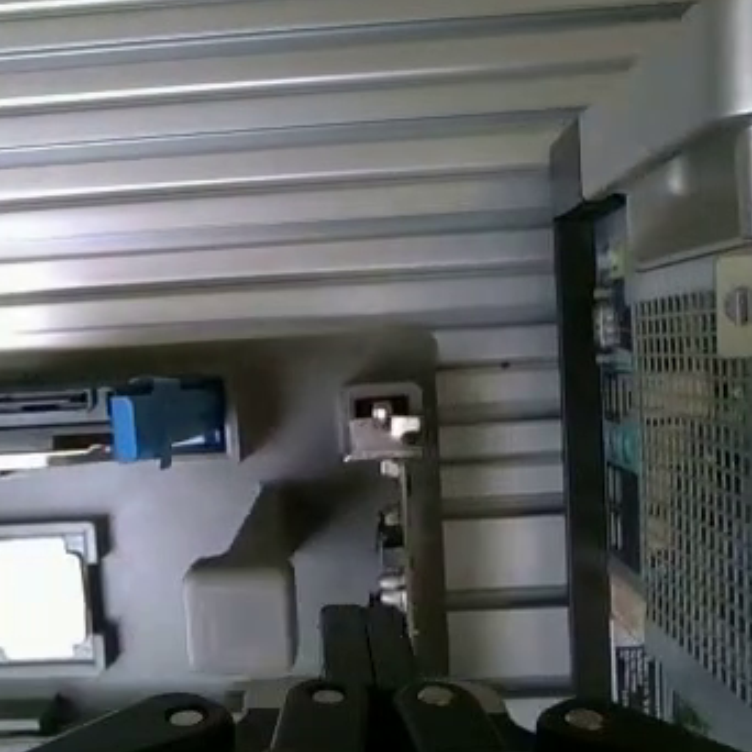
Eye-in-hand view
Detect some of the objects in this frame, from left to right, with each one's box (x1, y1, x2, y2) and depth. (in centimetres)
- metal bracket: [345, 383, 424, 462], 30.6 cm
- black plastic part: [554, 198, 620, 699], 34.1 cm
- black plastic part: [607, 464, 640, 576], 31.6 cm

